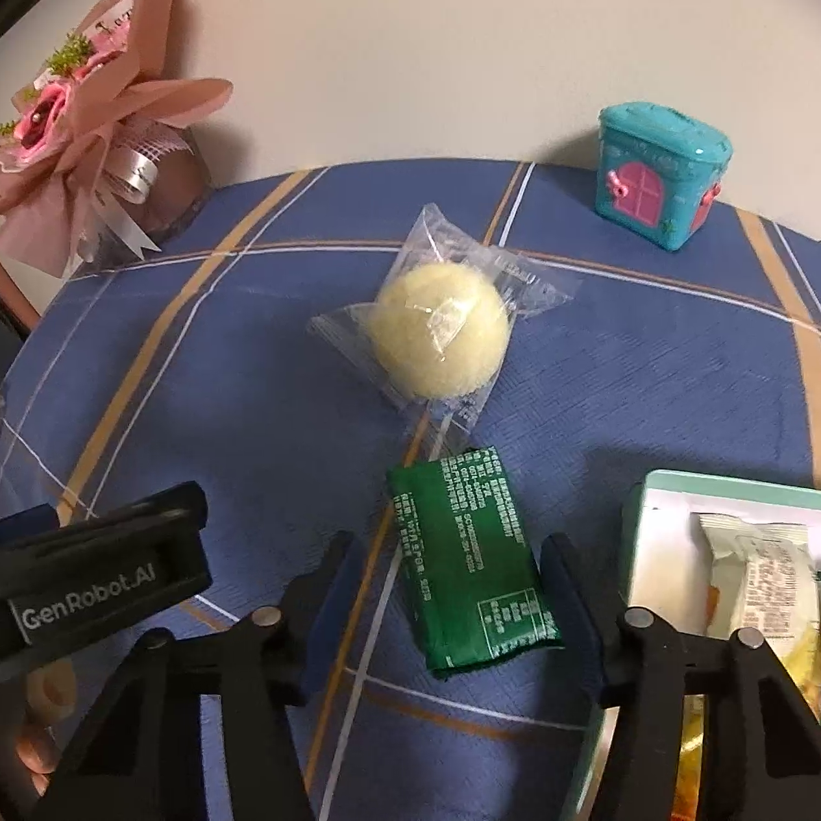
Question: will need to grip the green snack packet, how wide is it
Answer in cm. Leave out the unit.
Answer: 4.1

Question: How much distance separates the camera from the tabletop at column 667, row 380 (cm)? Leave out the unit.
Answer: 16.9

